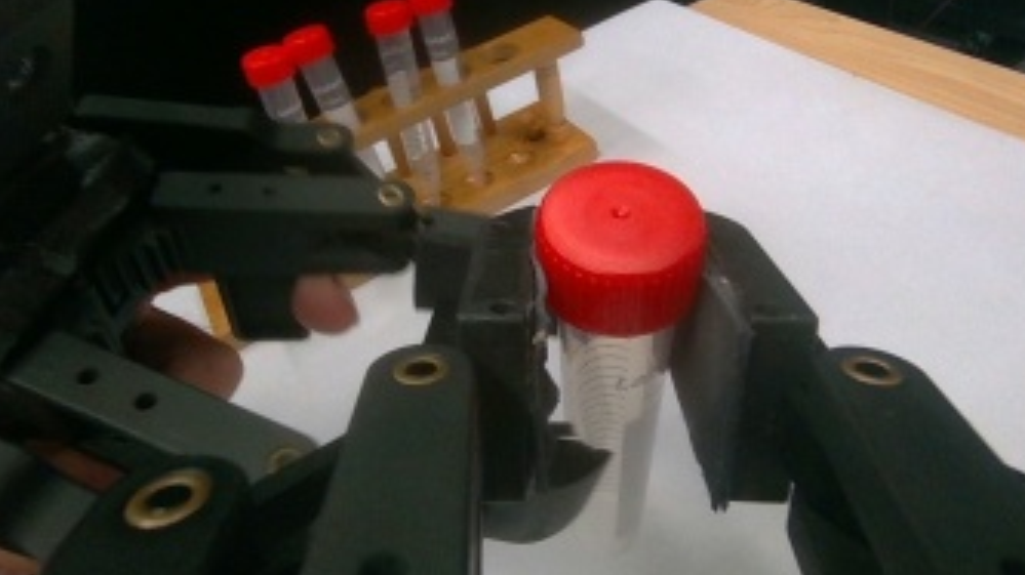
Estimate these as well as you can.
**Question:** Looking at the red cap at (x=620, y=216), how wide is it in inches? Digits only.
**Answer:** 0.7

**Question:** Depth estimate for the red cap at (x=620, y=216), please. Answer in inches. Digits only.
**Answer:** 2.8

